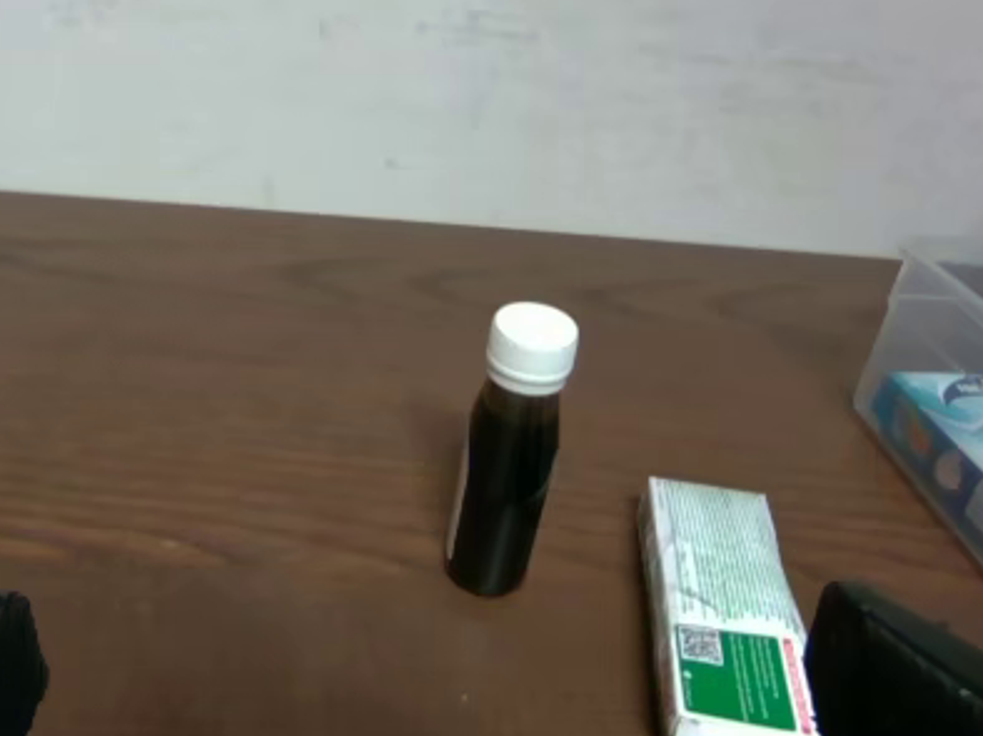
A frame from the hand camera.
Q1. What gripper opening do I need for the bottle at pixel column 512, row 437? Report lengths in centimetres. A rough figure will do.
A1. About 3cm

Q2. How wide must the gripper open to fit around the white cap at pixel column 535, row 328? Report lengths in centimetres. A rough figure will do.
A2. About 3cm

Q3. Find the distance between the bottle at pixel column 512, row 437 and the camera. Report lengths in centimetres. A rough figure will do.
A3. About 28cm

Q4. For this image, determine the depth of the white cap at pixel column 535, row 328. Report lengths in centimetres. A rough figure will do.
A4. About 27cm

